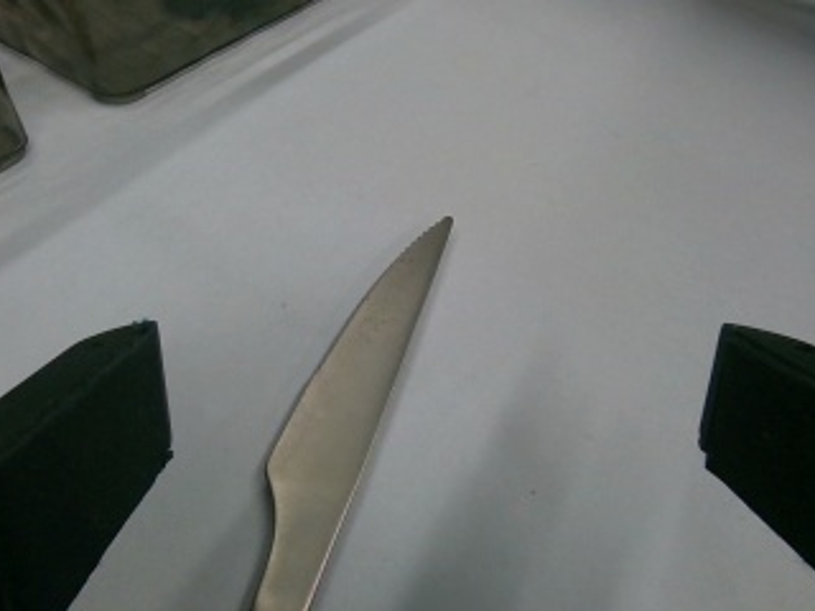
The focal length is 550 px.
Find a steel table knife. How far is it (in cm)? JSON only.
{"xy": [355, 393], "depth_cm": 13.7}
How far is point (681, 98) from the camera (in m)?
0.261
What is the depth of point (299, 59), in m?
0.231
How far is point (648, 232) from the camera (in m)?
0.196
